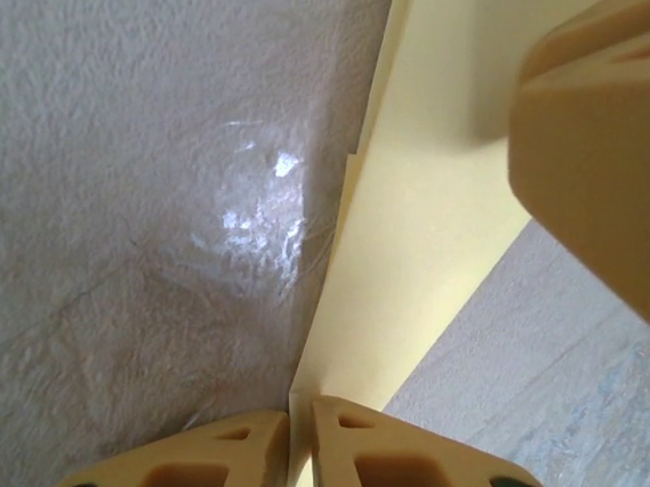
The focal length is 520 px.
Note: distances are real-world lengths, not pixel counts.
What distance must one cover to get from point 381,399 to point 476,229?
0.122 feet

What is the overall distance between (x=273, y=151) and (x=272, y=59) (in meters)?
0.01

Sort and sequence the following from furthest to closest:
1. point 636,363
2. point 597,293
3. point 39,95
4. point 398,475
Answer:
point 636,363 > point 597,293 > point 398,475 > point 39,95

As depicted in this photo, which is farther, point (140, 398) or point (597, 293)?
point (597, 293)

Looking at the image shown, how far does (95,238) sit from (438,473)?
0.177ft

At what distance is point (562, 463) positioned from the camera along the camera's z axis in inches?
6.18

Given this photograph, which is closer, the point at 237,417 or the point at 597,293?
the point at 237,417

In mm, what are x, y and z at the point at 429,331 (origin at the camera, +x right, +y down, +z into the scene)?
(20, 17, 101)

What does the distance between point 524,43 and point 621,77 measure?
1.42 inches

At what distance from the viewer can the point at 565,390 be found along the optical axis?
0.14 m

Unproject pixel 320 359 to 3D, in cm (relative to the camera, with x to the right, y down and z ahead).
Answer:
(-0.1, 2.0, 8.9)

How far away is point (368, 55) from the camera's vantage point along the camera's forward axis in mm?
75

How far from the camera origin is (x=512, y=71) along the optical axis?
0.08 m

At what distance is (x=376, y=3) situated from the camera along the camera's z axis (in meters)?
0.07

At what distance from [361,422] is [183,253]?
0.04 m

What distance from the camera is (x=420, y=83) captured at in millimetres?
76

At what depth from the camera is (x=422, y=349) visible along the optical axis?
0.336 feet

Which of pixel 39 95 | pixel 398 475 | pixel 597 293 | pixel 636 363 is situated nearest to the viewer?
pixel 39 95

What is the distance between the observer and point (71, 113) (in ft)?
0.19

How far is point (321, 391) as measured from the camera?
92mm

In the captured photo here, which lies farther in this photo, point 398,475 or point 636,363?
point 636,363

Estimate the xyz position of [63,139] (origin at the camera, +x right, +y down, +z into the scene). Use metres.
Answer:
(-0.030, -0.012, 0.057)

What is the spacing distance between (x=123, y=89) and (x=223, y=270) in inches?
1.12
